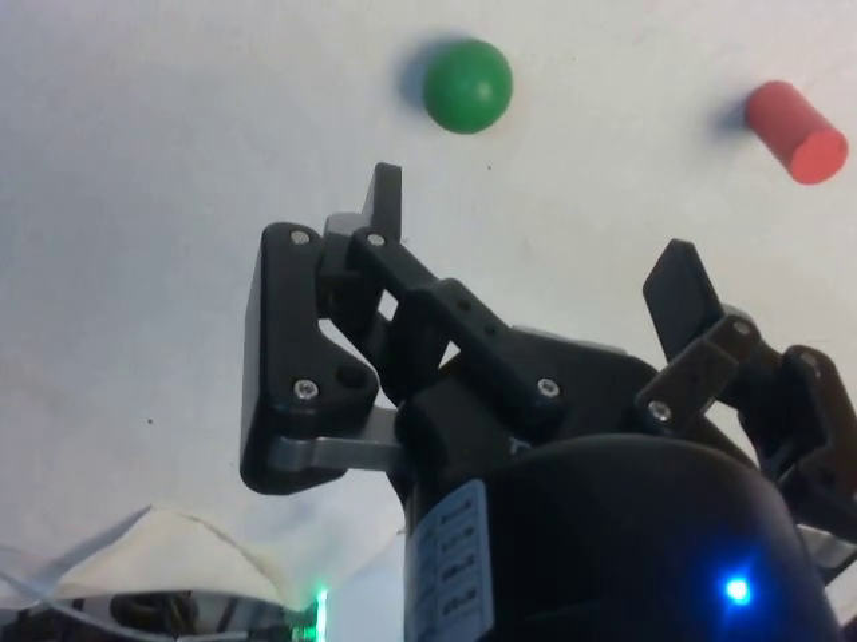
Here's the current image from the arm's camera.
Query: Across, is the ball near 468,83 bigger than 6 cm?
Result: nope
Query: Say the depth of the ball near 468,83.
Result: 38 cm
